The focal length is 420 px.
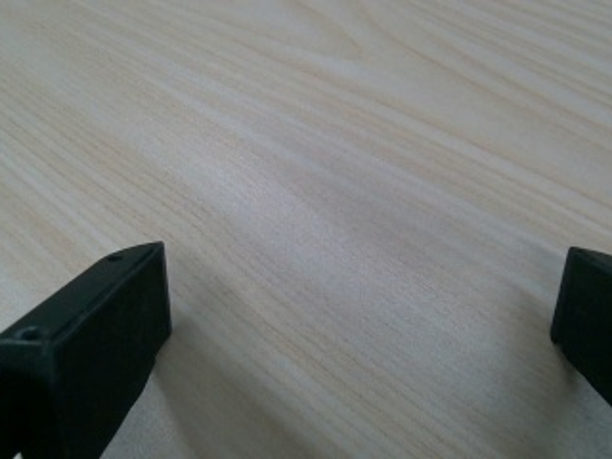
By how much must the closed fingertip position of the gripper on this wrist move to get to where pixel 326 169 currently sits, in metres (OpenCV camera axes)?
(-0.006, -0.024, 0.008)

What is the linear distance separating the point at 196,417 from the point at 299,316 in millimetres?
31

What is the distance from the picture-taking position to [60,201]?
11.7 centimetres

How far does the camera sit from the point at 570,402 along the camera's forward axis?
0.293 ft

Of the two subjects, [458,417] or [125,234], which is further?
[125,234]

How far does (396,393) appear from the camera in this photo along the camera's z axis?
92 millimetres

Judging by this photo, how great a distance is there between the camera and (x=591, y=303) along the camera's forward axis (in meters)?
0.073

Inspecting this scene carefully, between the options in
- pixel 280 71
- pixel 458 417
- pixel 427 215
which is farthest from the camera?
pixel 280 71

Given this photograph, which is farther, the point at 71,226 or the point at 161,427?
the point at 71,226

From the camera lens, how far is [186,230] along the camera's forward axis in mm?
112

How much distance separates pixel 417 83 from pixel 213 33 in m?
0.074

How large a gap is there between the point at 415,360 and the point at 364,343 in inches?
0.49

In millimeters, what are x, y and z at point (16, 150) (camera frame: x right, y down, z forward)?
(-87, -24, 126)

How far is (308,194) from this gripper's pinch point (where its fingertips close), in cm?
2.0

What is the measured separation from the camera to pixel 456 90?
13.3 centimetres

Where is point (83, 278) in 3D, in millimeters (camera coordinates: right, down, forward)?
(-36, 8, 67)

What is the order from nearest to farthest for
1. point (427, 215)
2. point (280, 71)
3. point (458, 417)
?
point (458, 417)
point (427, 215)
point (280, 71)

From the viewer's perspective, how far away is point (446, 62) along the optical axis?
139 millimetres

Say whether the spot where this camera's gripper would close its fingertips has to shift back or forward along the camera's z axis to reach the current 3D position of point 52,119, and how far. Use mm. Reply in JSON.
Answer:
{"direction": "forward", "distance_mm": 19}

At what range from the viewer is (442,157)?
12.1 cm

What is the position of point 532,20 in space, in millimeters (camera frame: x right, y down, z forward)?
(83, -77, 148)

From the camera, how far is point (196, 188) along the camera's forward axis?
118mm

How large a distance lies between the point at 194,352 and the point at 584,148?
4.89 inches

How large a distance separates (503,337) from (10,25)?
0.192 metres

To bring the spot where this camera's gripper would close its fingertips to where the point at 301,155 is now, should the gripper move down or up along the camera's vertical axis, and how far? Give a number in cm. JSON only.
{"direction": "up", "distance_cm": 2.8}

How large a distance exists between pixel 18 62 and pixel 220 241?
0.337 feet

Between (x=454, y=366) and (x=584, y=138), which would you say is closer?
(x=454, y=366)
